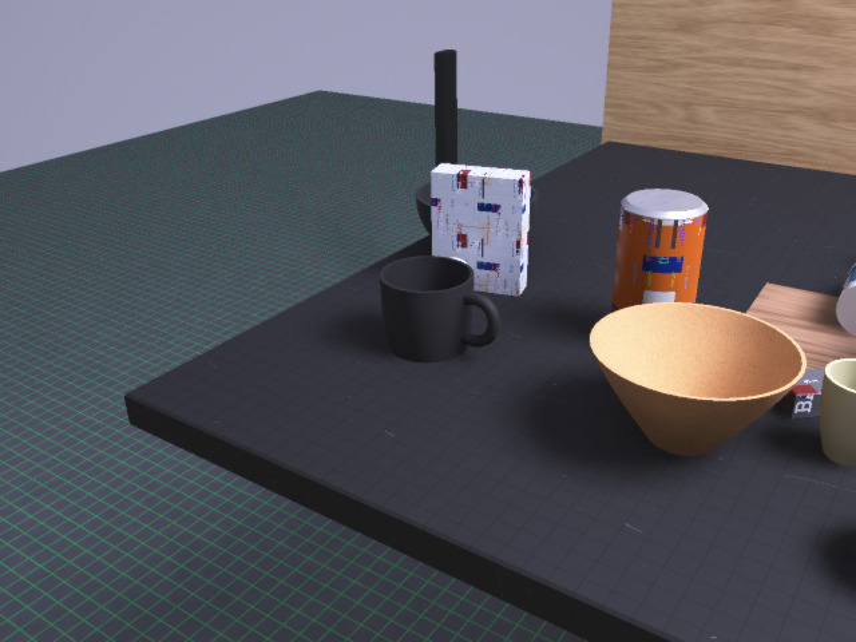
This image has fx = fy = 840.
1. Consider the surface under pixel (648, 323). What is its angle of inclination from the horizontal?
About 62°
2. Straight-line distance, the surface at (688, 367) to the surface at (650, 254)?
About 9.5 cm
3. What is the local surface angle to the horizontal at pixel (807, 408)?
About 90°
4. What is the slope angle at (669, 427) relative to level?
About 57°
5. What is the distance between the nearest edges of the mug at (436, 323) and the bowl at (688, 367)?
About 9.4 cm
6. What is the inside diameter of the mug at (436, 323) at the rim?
About 7.1 cm
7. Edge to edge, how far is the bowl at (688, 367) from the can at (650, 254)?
About 4.5 cm
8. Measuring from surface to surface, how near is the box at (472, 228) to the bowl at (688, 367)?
About 18.2 cm
